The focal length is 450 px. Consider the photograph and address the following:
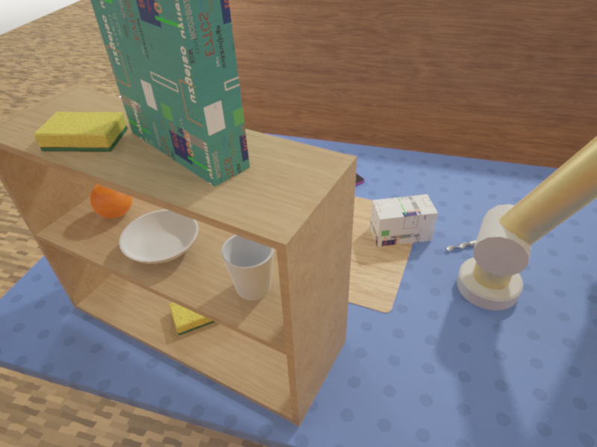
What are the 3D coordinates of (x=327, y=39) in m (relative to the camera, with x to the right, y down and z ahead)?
(0.085, -0.544, 1.314)

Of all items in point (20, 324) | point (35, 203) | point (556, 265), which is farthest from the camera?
point (556, 265)

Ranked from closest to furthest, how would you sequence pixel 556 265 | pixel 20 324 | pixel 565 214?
pixel 565 214 < pixel 20 324 < pixel 556 265

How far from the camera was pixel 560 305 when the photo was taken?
85.9 centimetres

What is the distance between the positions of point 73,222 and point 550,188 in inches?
31.19

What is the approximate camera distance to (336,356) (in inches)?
31.02

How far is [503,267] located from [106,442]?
1394 mm

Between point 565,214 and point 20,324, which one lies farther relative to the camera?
point 20,324

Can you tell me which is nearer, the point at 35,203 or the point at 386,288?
the point at 35,203

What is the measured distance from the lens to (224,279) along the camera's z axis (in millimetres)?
667

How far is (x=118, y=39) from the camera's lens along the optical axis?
0.508 m

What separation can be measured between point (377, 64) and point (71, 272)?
0.993 meters

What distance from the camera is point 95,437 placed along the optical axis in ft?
4.947

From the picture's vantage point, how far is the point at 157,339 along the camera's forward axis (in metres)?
0.819

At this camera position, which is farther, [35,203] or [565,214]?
[35,203]

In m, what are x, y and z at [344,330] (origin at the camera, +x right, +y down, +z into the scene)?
(0.080, 0.187, 0.779)

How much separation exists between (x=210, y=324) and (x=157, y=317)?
0.107 m

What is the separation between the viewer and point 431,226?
97.4 cm

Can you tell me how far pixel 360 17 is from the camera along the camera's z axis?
124.9cm

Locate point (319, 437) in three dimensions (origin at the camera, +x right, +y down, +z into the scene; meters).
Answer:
(0.033, 0.331, 0.687)

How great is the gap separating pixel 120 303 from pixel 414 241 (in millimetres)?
635

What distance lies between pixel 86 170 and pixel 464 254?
0.763m

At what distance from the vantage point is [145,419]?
1548 mm
